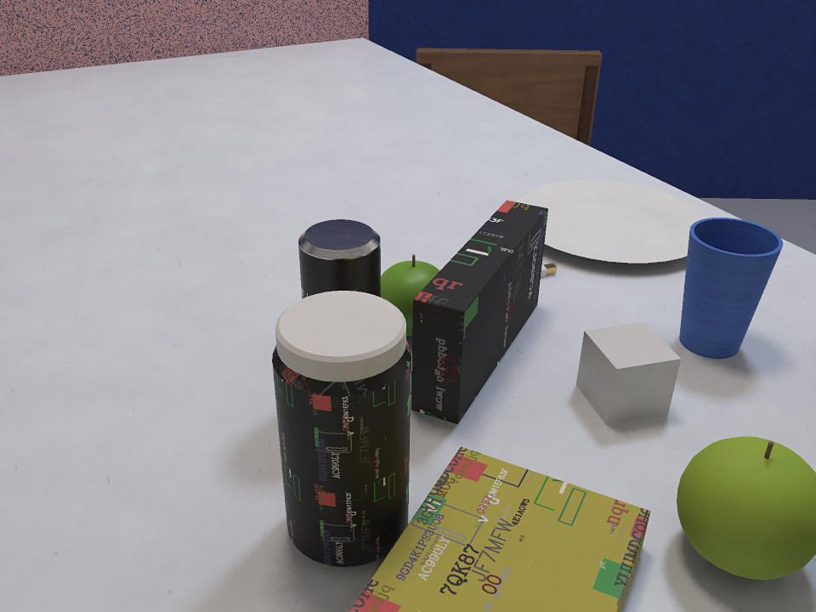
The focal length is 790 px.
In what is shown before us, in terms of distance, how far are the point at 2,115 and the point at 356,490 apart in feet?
3.198

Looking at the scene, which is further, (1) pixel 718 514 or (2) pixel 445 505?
(2) pixel 445 505

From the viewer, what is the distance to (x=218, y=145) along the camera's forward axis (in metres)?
1.035

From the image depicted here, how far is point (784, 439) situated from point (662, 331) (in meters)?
0.143

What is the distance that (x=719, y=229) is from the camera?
0.632m

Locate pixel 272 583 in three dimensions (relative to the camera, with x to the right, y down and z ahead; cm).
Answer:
(-7.5, 15.4, 44.0)

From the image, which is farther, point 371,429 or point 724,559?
point 724,559

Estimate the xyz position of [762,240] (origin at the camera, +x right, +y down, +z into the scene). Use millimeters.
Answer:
(275, -51, 618)

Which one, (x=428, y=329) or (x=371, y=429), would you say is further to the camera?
(x=428, y=329)

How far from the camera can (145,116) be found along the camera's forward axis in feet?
3.715

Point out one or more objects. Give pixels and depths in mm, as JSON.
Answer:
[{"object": "plate", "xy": [614, 220], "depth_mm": 844}, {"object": "cup", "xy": [724, 283], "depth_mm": 591}]

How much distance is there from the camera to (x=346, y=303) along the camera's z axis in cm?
41.6

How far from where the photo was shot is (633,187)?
2.949 ft

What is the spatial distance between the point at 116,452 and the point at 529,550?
28.1cm

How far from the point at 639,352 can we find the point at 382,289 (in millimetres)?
202

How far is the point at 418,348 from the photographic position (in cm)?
54.1

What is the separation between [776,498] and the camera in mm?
409

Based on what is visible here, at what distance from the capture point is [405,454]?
42.9 centimetres
